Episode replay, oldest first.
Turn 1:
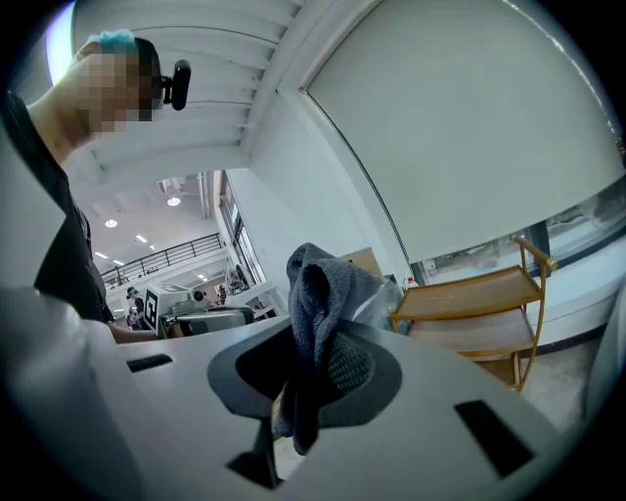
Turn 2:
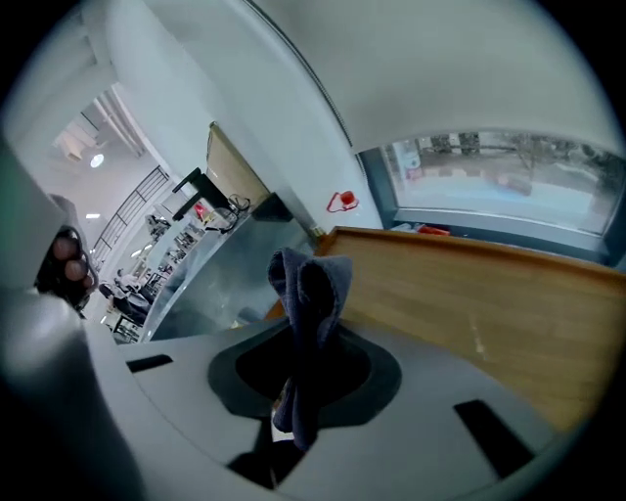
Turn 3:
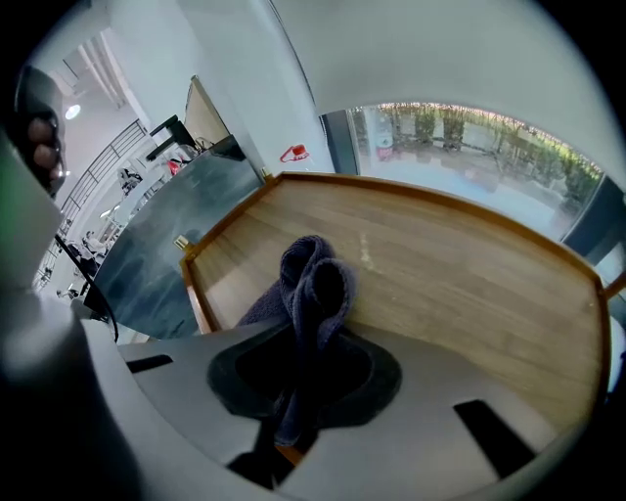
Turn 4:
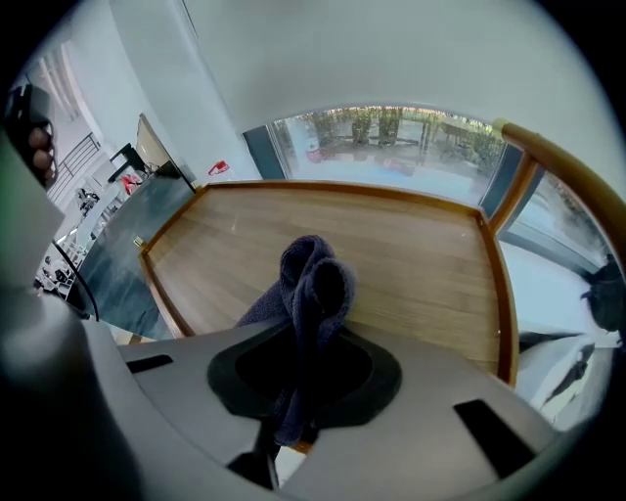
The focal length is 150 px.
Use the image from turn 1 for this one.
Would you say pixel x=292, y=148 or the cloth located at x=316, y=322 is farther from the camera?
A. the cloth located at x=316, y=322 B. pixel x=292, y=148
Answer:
B
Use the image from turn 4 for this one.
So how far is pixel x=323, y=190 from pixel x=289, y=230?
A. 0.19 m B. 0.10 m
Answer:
B
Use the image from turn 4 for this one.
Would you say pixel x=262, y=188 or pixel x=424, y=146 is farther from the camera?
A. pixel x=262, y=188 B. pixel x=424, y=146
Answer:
B
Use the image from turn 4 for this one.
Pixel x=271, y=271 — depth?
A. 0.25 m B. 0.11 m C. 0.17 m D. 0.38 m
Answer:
C
